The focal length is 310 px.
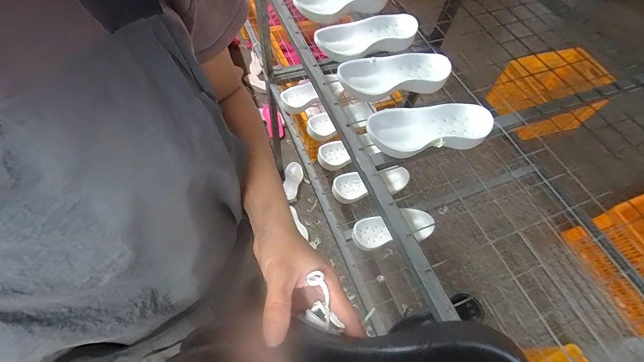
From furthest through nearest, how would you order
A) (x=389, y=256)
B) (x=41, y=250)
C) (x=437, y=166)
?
(x=437, y=166)
(x=389, y=256)
(x=41, y=250)

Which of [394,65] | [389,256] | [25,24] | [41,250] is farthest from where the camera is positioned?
[389,256]

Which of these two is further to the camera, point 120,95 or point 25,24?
point 120,95

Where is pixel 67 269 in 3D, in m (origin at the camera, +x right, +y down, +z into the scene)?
(-0.148, 0.052, 0.178)

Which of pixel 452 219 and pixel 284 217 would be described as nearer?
pixel 284 217

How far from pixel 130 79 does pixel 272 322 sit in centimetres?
19.8

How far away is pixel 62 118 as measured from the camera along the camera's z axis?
0.16 metres

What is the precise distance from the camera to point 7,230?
0.15m

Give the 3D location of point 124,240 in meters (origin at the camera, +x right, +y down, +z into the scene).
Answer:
(-0.128, 0.039, 0.198)

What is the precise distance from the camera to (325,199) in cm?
104.2

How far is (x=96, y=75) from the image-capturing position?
165 mm

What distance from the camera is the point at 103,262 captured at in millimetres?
193

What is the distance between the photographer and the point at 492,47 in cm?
84.6

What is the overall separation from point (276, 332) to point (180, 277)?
0.09 m

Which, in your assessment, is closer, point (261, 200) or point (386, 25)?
point (261, 200)

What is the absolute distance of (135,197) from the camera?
0.19 metres

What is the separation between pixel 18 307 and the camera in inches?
6.45

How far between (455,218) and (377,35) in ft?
2.29

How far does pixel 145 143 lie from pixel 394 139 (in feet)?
1.62

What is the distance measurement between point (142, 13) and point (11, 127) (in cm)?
9.1

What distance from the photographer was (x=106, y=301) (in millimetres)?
207

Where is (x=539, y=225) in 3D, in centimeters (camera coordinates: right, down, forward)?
(62.7, 12.7, 88.0)

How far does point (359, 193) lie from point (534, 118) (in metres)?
0.51
